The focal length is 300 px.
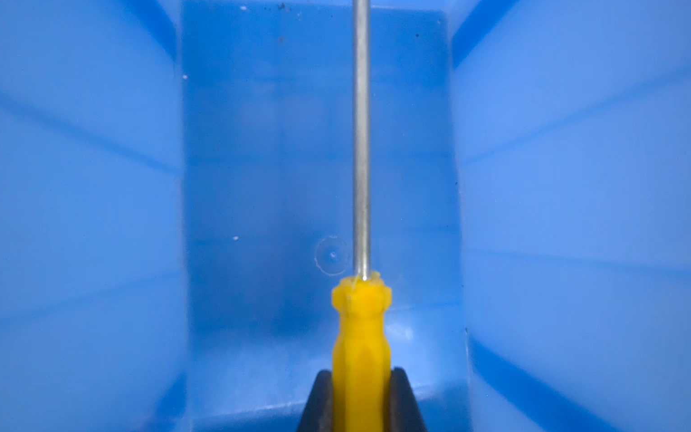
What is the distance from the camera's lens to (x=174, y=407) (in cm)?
12.1

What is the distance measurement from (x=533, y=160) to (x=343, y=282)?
7.2cm

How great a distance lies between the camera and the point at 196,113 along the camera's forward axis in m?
0.14

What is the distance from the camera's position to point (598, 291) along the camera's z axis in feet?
0.25

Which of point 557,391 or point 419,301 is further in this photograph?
point 419,301

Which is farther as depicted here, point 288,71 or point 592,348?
point 288,71

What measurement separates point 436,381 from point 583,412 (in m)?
0.07

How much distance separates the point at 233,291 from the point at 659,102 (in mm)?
147

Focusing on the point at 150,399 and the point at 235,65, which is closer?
the point at 150,399

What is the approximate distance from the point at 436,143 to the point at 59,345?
5.65 inches

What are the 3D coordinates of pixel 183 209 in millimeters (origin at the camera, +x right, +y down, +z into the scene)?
(-68, -3, 133)

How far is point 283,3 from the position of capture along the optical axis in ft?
0.46

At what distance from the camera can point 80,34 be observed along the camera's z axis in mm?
81

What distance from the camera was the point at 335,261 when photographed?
0.14 metres

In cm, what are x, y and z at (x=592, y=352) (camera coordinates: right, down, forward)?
(6.7, 3.5, 8.0)

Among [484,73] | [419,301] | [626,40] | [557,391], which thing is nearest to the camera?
[626,40]

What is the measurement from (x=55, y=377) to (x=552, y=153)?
0.14m

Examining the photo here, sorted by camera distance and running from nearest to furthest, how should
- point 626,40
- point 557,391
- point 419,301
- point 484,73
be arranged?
point 626,40 < point 557,391 < point 484,73 < point 419,301

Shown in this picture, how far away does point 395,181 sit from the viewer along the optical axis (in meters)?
0.14

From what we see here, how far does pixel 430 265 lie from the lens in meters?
0.14

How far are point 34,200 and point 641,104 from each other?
13.2cm

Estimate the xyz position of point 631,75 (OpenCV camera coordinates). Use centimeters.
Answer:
(6.5, -3.0, 6.5)

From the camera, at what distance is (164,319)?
11.6cm
